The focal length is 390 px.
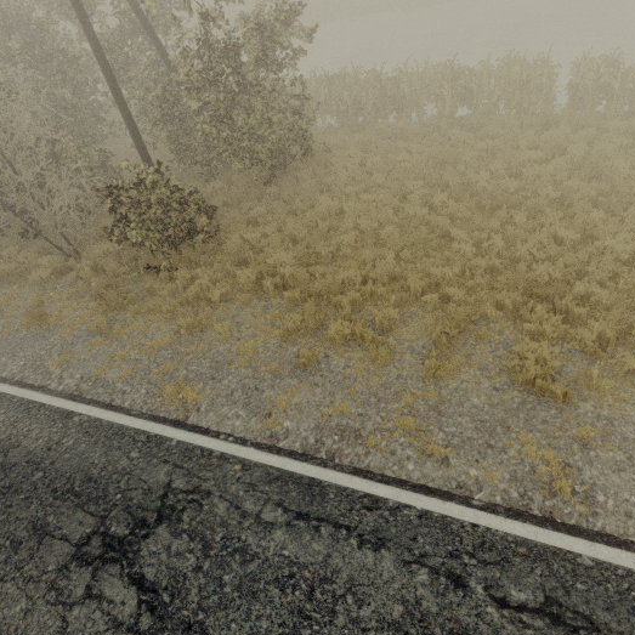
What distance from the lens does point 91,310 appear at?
9987mm

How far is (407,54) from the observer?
77.6ft

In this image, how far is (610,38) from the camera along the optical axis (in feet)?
60.7

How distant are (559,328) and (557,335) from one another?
206 mm

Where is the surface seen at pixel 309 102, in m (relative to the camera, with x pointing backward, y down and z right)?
(-11.80, -6.78, -0.25)

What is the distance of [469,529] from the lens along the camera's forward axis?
487 centimetres

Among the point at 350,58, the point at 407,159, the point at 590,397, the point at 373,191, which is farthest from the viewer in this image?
the point at 350,58

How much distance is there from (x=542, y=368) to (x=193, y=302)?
285 inches

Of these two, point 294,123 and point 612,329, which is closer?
point 612,329

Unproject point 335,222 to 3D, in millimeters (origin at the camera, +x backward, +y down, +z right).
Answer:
(-10609, -2654, 528)

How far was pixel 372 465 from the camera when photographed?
19.1 ft

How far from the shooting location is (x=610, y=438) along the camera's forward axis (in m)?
5.35

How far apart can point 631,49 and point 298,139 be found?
1792 cm

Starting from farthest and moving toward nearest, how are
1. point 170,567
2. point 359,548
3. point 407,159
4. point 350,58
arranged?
1. point 350,58
2. point 407,159
3. point 170,567
4. point 359,548

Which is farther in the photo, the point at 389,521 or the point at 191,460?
the point at 191,460

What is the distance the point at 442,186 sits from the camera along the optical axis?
10720mm

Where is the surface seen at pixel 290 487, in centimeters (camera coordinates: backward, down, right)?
(-573, 239, -36)

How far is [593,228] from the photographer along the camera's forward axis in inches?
324

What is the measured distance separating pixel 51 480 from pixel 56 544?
1.13m

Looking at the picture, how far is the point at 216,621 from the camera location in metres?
4.80

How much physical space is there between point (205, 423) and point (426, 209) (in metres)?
7.09

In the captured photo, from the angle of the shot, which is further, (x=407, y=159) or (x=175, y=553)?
(x=407, y=159)

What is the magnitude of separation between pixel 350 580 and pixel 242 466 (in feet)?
7.21
